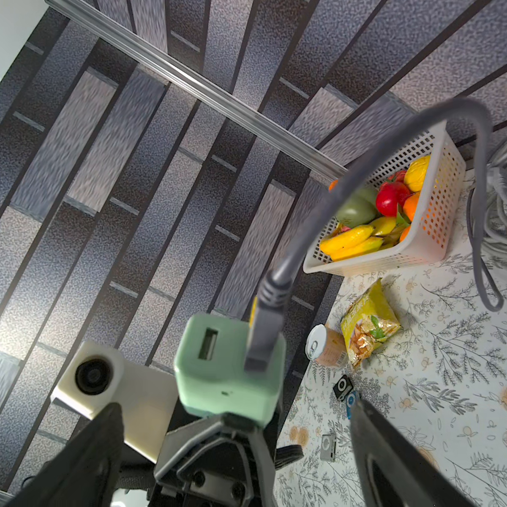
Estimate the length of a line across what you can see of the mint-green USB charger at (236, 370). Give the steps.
Physical size ≈ 4.0 cm
Edge pixels: (174, 360), (282, 378)
Apparent size = √((282 − 174)² + (378 − 360)²) = 109 px
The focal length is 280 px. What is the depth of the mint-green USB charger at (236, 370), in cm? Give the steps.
Distance = focal length × physical size / apparent size = 280 × 4.0 / 109 = 10.3 cm
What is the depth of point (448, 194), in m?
0.48
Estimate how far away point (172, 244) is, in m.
0.73
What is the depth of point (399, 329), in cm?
50.2
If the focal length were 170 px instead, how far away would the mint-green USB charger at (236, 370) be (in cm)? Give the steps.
Distance = focal length × physical size / apparent size = 170 × 4.0 / 109 = 6.2 cm
